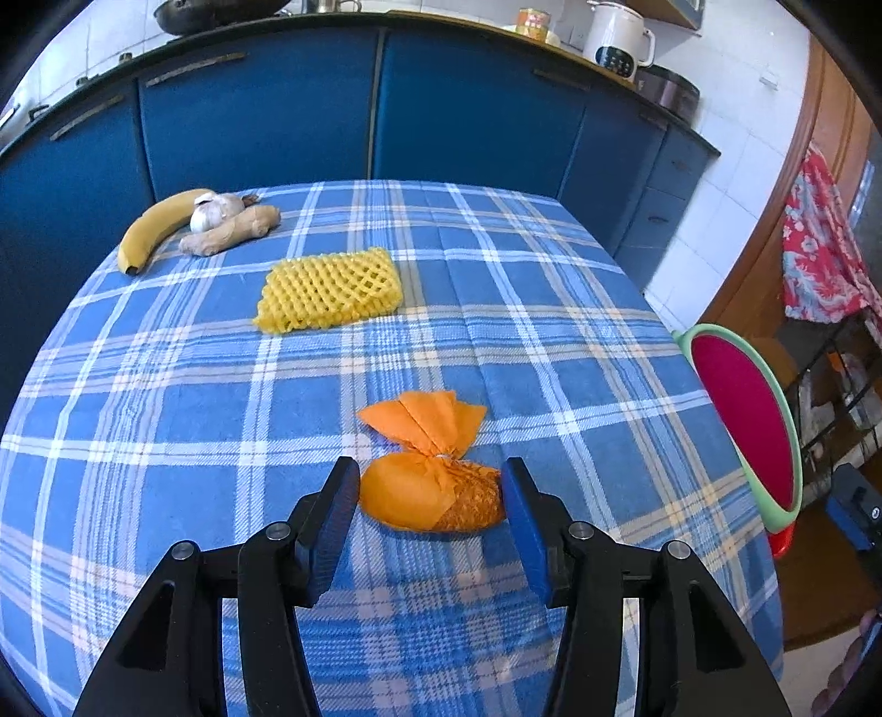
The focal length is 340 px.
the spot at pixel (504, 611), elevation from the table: 0.0 in.
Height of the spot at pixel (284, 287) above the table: 0.6 in.
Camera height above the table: 5.4 in.
